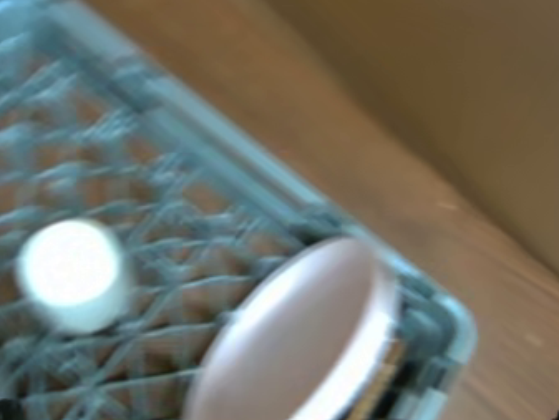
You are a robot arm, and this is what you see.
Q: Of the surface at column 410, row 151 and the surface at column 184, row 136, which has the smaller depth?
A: The surface at column 184, row 136.
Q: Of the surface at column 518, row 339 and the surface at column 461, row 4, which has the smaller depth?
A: The surface at column 461, row 4.
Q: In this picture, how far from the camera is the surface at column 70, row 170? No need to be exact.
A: Approx. 19 inches.
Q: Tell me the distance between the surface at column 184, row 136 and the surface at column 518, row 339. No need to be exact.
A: Approx. 15 inches.
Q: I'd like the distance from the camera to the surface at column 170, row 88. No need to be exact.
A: Approx. 17 inches.
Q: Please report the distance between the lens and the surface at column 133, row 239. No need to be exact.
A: Approx. 19 inches.
